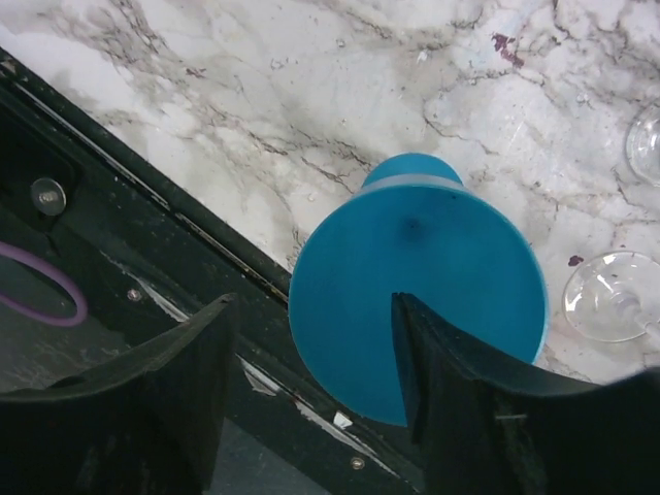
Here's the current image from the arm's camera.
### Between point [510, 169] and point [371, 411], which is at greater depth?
Point [510, 169].

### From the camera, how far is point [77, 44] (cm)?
28.4cm.

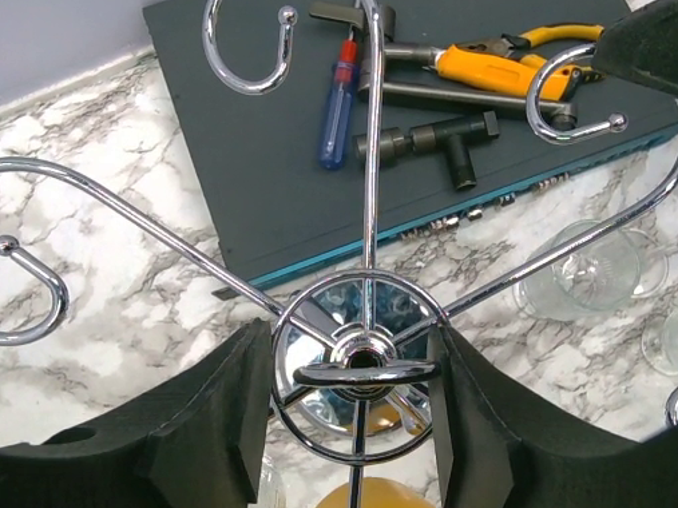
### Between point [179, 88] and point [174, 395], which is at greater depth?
Point [179, 88].

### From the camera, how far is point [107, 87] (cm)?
54.5cm.

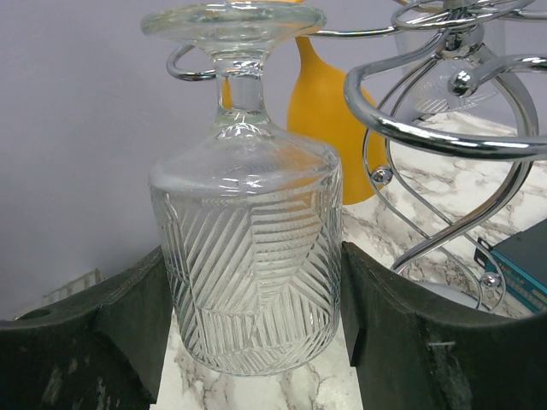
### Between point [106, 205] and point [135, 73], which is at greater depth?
Point [106, 205].

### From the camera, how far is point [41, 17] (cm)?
37.8cm.

